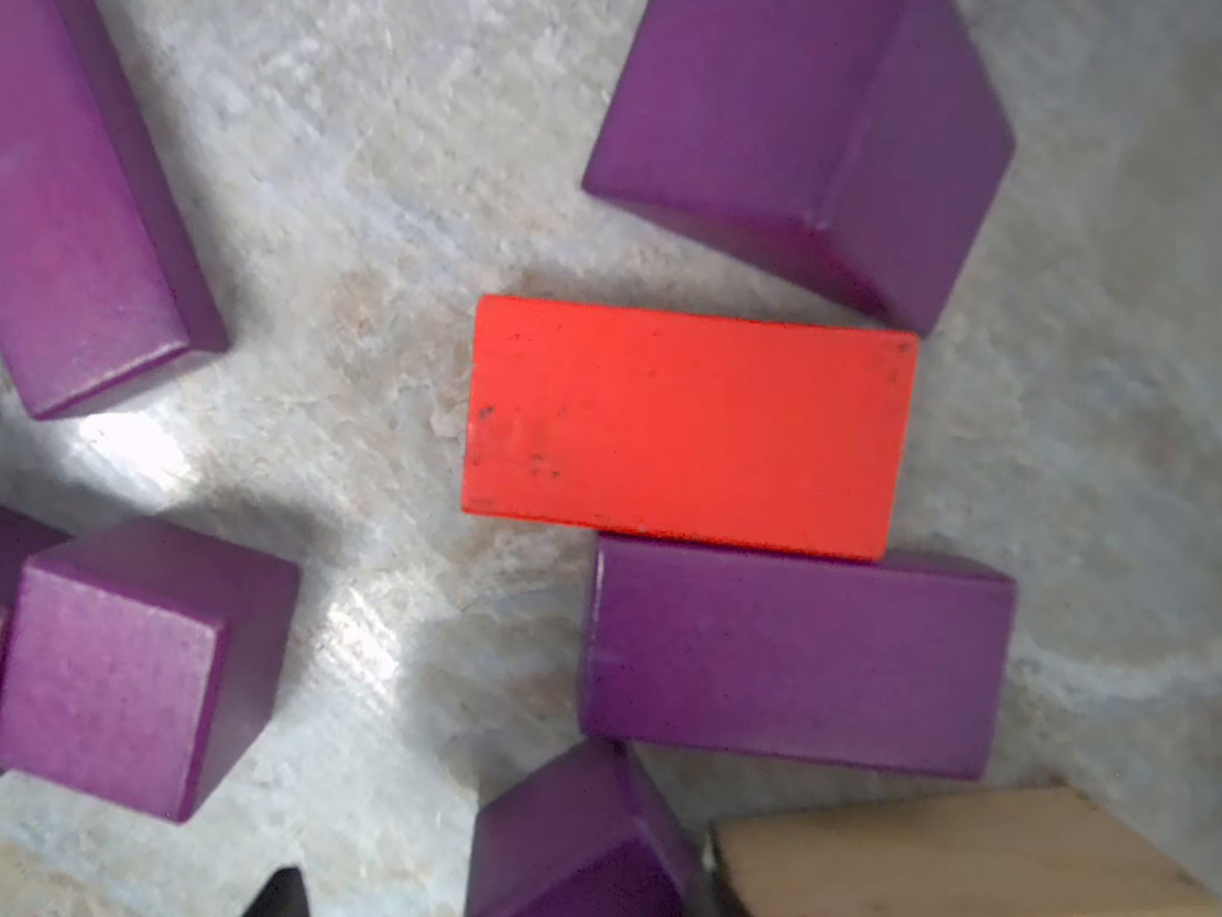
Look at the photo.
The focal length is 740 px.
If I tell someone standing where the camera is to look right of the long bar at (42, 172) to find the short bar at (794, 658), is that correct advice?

Yes

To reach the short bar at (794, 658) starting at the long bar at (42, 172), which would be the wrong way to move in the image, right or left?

Left

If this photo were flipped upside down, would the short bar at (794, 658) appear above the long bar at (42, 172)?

Yes

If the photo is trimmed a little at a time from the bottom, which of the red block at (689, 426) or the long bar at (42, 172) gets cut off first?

The red block

